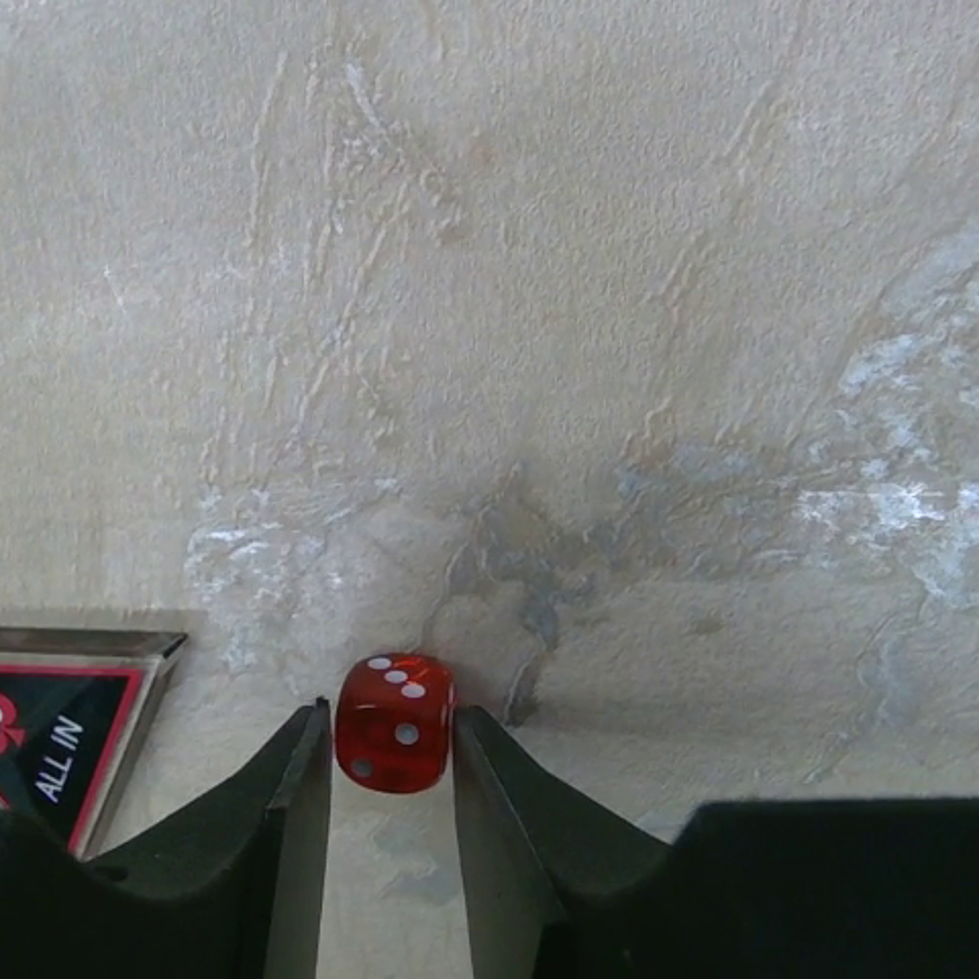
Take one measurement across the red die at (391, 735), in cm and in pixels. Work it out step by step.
Real span ≈ 2.3 cm
Edge pixels: (387, 792), (399, 654)
Span in pixels = √((399 − 387)² + (792 − 654)²) = 139 px
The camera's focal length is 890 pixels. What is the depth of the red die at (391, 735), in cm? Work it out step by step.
Depth = focal length × real span / span in pixels = 890 × 2.3 / 139 = 14.7 cm
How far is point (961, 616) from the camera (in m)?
0.13
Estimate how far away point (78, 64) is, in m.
0.14
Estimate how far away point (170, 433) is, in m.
0.15
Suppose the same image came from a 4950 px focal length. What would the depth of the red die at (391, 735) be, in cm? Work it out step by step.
Depth = focal length × real span / span in pixels = 4950 × 2.3 / 139 = 81.9 cm
